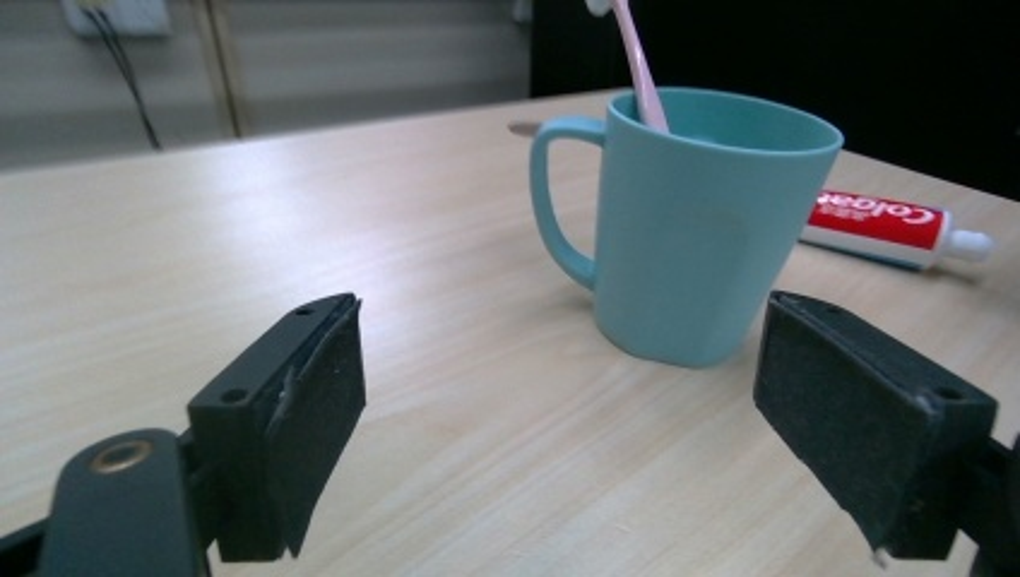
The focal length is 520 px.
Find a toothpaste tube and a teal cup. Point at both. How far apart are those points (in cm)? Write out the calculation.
Toothpaste tube: pixel (900, 234), depth ≈ 30.6 cm
Teal cup: pixel (710, 186), depth ≈ 17.5 cm
Difference across the image ≈ 16.3 cm
Depth difference = 30.6 - 17.5 = 13.1 cm
Distance = √(difference across the image² + depth difference²) = √(16.3² + 13.1²) = 20.9 cm
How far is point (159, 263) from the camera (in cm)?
27.1
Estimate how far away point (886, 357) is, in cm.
7.3
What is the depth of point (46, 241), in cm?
28.1
